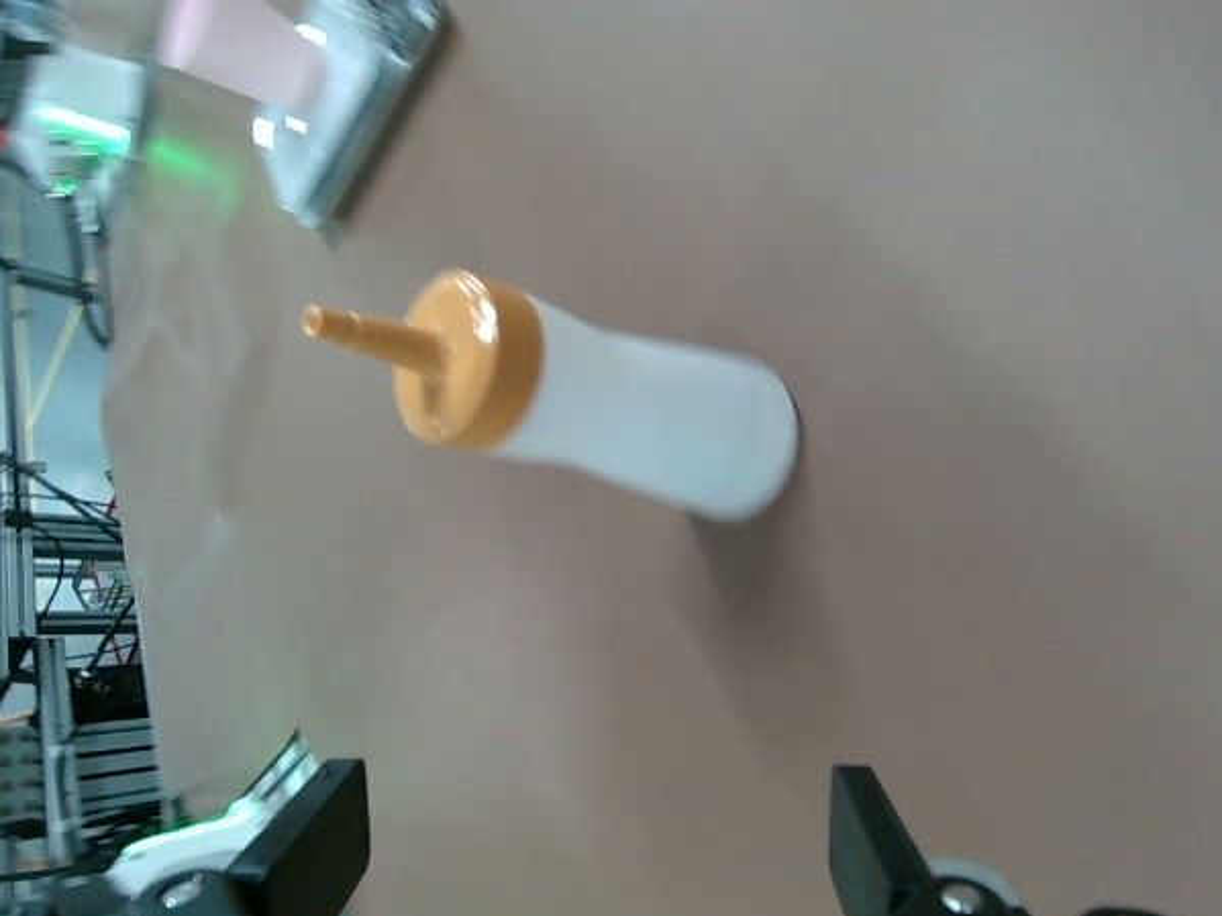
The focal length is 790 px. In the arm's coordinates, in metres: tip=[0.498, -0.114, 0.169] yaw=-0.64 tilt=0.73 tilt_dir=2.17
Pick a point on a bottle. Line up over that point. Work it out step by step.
Bottle: pixel (500, 376)
Spot straight below the gripper: (914, 685)
Gap right in the image ≈ -0.058 m
Gap up in the image ≈ 0.099 m
Image right, in the arm's axes = (cos(yaw), sin(yaw)) = (cos(-0.64), sin(-0.64)) = (0.802, -0.597)
Image up, in the arm's axes = (-sin(yaw), cos(yaw)) = (0.597, 0.802)
Move = gap right × image right + gap up × image up = -0.058 × (0.802, -0.597) + 0.099 × (0.597, 0.802) = (0.013, 0.114) m
Target = tip + move = (0.498, -0.114) + (0.013, 0.114) = (0.511, 0.000) m
Distance to move = √(0.013² + 0.114²) = 0.115 m
Already lined up (within 0.02 m)? 0.115 ≥ 0.02, so no
